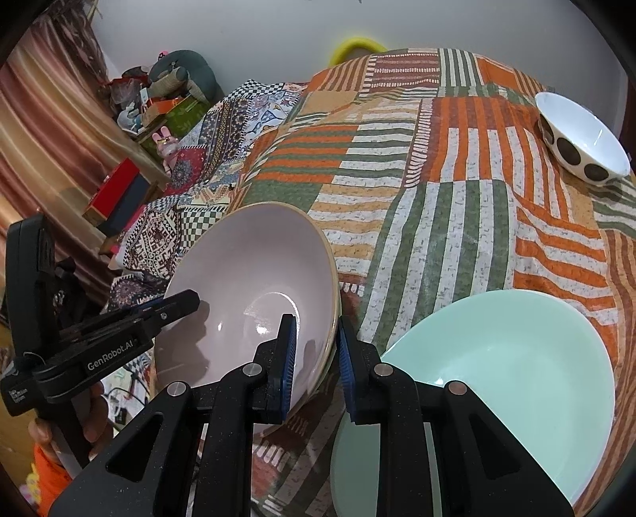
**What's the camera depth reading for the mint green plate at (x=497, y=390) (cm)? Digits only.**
10.0

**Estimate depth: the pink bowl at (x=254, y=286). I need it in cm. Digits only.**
18.2

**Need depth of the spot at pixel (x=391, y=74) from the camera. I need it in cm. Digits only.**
46.6

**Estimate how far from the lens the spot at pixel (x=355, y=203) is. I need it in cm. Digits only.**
22.8

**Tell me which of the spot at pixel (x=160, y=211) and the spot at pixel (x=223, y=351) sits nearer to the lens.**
spot at pixel (x=223, y=351)

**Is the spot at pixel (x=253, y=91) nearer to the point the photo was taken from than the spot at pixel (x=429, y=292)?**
No.

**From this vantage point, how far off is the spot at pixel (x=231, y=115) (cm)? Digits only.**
72.9

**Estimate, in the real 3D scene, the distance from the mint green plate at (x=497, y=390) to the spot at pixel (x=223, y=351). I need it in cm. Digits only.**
19.3

